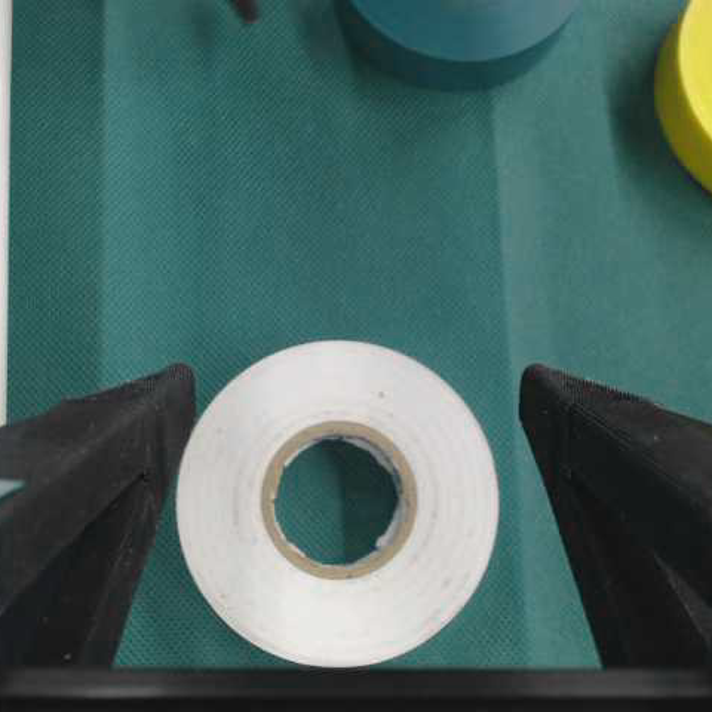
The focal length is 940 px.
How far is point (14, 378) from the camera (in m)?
0.238
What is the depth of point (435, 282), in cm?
25.1
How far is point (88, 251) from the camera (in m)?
0.246
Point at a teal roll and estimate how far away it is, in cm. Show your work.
Location: (432, 43)
Endpoints: (353, 44), (551, 44)
Span in the image = 551 - 353 = 198 px
Real span ≈ 5.3 cm
Distance = focal length × real span / span in the image = 940 × 5.3 / 198 = 25.2 cm
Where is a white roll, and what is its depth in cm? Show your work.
Location: (364, 611)
Endpoints: (177, 504), (497, 504)
Span in the image = 497 - 177 = 320 px
Real span ≈ 7.5 cm
Distance = focal length × real span / span in the image = 940 × 7.5 / 320 = 22.0 cm
